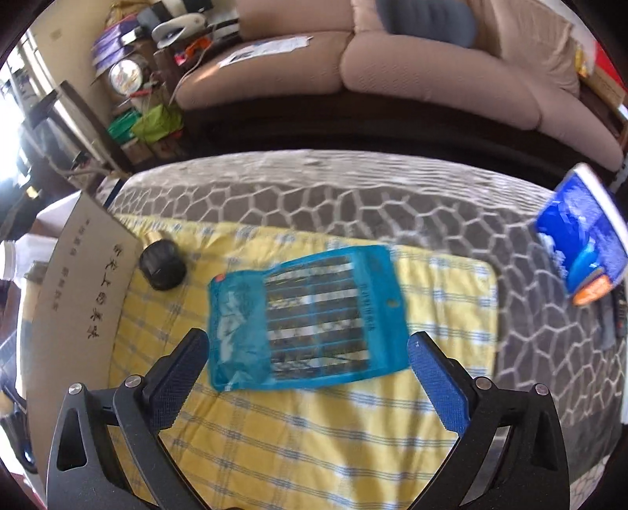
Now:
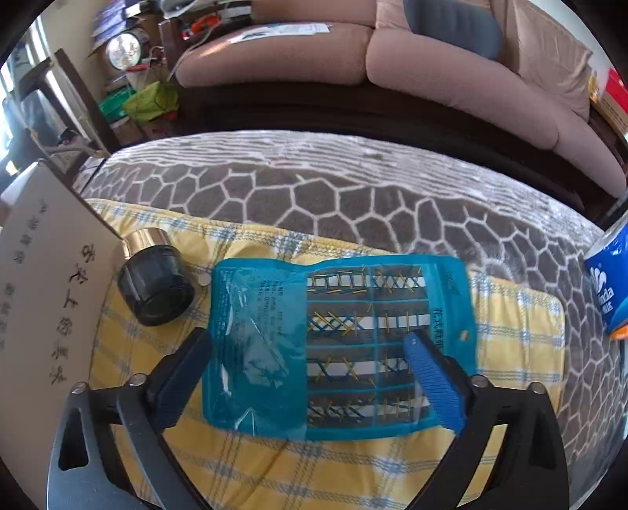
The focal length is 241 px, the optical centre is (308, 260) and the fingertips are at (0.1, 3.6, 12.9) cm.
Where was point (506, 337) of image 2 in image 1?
[413, 294]
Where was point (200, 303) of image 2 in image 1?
[191, 274]
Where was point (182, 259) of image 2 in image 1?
[180, 249]
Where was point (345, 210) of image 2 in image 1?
[285, 207]
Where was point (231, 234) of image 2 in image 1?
[211, 230]
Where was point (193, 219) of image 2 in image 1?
[188, 223]
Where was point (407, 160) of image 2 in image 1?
[340, 163]
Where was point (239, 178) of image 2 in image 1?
[218, 192]
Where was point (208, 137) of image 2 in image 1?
[198, 162]
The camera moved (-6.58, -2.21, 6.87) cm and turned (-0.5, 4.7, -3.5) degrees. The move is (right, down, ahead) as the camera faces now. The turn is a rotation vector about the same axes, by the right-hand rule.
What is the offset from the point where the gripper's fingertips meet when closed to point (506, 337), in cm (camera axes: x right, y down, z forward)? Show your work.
Match in image 1: (413, 294)
Lens distortion: too large to triangulate
Estimated depth ≈ 11.3 cm
Right of the camera ≈ 13.1 cm
Down from the camera ≈ 5.1 cm
From the fingertips = (right, down, depth) - fingertips = (13.1, 5.1, 11.3) - (0.1, 3.6, 12.9) = (13.0, 1.5, -1.6) cm
Between the fingers? no
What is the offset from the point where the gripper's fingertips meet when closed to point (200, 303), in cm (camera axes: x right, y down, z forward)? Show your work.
Match in image 1: (191, 274)
Lens distortion: small
Corrected for the turn = (191, 274) rotated by (0.5, -4.7, 3.5) degrees = (165, 264)
Parallax in y = 264 - 303 = -39 px
Pixels from centre = 264 - 260 = 4 px
Depth = (focal length * move down - pixels from centre * move ahead) / parallax = (241 * (-2.21) - 4 * 6.87) / (-39) = (-532.61 - 27.48) / (-39) = -560.09 / (-39) = 14.4 cm
Right of the camera ≈ -7.0 cm
Down from the camera ≈ 2.8 cm
From the fingertips = (right, down, depth) - fingertips = (-7.0, 2.8, 14.4) - (0.1, 3.6, 12.9) = (-7.1, -0.8, 1.5) cm
Between the fingers? no
